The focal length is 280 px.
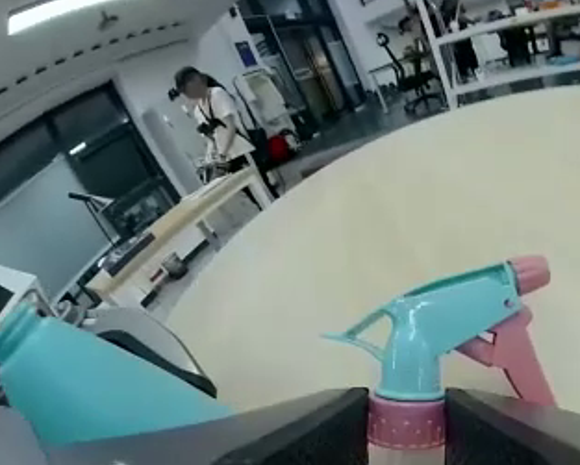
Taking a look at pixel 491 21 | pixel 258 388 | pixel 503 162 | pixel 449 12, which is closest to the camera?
pixel 258 388

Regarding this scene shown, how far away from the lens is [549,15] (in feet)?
3.536

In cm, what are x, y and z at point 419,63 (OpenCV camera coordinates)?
(157.6, -237.4, 324.5)

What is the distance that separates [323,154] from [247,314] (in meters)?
3.437

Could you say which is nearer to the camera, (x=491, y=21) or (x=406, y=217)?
(x=406, y=217)

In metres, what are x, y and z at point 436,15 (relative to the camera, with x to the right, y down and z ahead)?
(1.021, -1.844, 1.783)

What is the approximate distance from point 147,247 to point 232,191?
54.3 centimetres

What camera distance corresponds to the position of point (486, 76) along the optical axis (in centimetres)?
171.4

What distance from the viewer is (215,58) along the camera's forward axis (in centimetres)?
415.5

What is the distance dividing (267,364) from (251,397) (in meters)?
0.031

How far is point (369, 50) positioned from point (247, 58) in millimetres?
3104

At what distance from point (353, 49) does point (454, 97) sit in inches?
199.97

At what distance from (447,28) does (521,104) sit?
212.8cm

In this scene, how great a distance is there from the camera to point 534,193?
0.203 metres

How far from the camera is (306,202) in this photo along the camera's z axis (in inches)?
20.92

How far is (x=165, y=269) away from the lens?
3.441 meters

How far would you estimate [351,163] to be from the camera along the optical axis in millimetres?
599

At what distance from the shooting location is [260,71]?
4233 mm

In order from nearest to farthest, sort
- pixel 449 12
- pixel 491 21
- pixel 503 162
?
1. pixel 503 162
2. pixel 491 21
3. pixel 449 12

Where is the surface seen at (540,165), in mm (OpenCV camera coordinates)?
(277, -86, 230)

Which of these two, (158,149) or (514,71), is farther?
(158,149)

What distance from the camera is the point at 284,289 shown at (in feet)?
1.051
